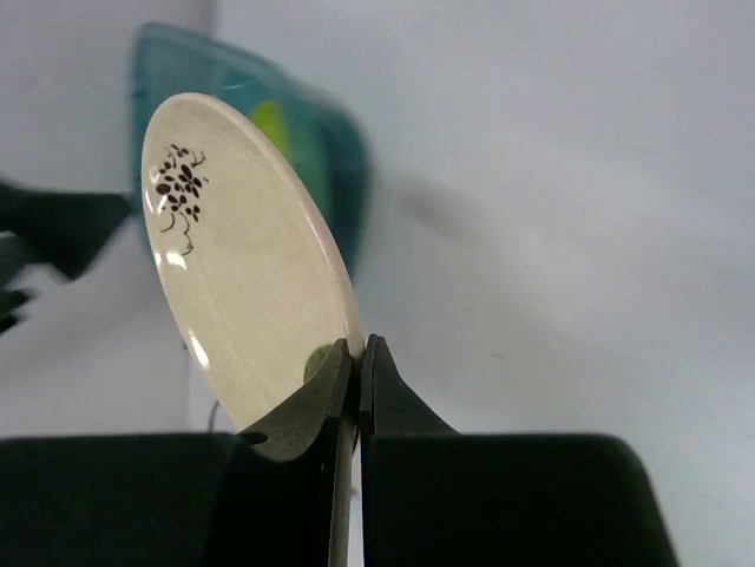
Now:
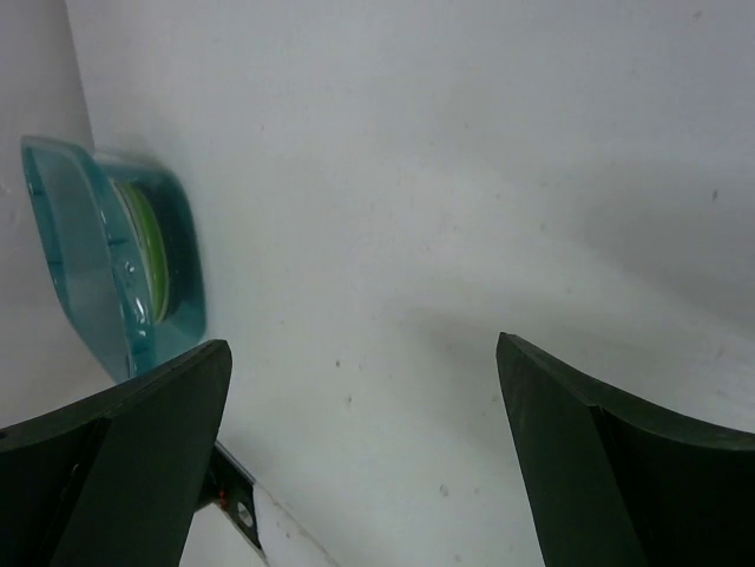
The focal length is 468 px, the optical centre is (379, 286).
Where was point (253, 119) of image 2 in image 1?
[580, 99]
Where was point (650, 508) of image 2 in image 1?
on the gripper
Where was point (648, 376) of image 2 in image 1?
out of view
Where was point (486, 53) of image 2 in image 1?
out of view
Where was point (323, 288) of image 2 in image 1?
[626, 354]
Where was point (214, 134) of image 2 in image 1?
[477, 95]
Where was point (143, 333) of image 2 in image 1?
hidden
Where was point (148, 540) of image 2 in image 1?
on the gripper
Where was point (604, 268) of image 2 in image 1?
out of view
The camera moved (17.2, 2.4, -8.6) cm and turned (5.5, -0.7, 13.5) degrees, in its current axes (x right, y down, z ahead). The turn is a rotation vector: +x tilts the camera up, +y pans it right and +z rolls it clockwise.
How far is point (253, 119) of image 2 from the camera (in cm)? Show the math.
Match in image 1: (580, 99)
Lens distortion: small
With the camera's turn undone = (580, 99) rotated by (-5.5, 0.7, -13.5) degrees = (537, 108)
Disparity in x = 537 - 253 = 284 px
Pixels from centre = 537 - 379 = 158 px
Depth = (focal length * move right - pixels from centre * move ahead) / disparity = (468 * 17.2 - 158 * (-8.6)) / 284 = (8049.6 - (-1358.8)) / 284 = 9408.4 / 284 = 33.1 cm
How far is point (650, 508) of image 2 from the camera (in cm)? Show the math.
Match in image 1: it moves with the camera, so can't triangulate
Depth ~ 6.5 cm
